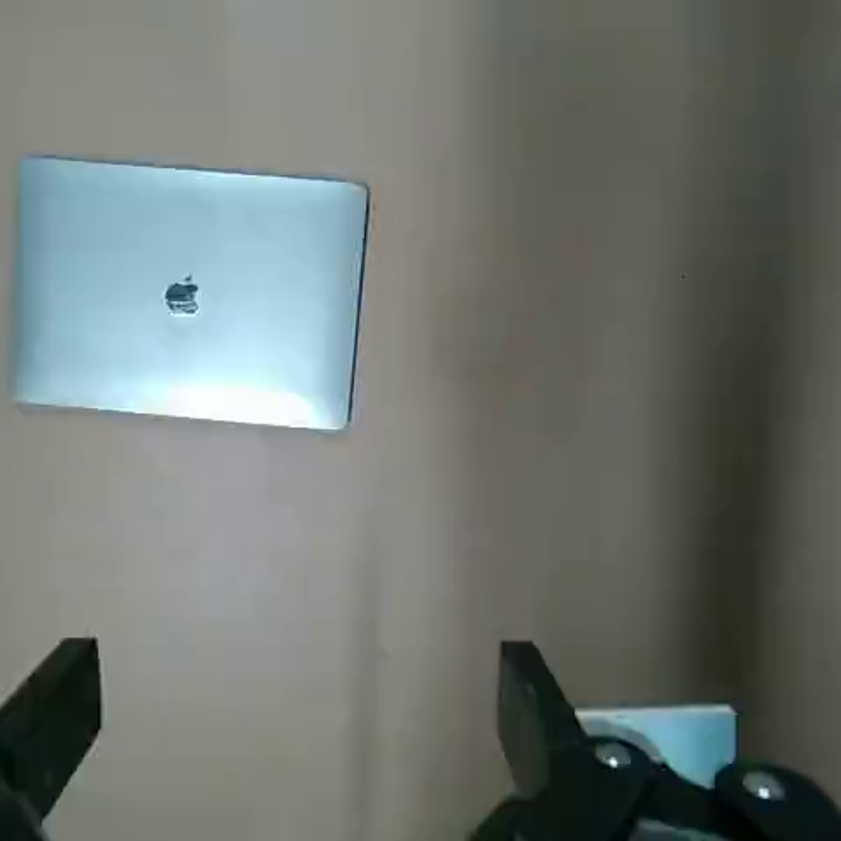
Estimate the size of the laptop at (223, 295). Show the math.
Actual size ≈ 30.5 cm
Endpoints: (14, 277), (358, 307)
Apparent size = √((358 - 14)² + (307 - 277)²) = 345 px
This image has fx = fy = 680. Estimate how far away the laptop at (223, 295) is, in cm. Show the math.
Distance from the camera = focal length · actual size / apparent size = 680 · 30.5 / 345 = 60.1 cm
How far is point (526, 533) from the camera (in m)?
0.61
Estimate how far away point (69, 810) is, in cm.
65.7
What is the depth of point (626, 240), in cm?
58.4
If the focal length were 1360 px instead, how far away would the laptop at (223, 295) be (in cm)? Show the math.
Distance from the camera = focal length · actual size / apparent size = 1360 · 30.5 / 345 = 120.2 cm
